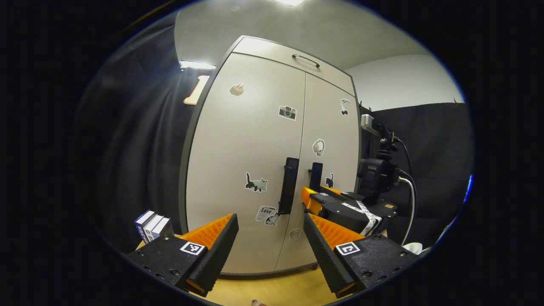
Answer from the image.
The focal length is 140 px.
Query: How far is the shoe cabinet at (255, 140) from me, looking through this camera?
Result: 29.7 centimeters.
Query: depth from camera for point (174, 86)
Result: 69.6 centimeters.
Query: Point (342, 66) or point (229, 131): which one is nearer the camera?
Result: Point (229, 131).
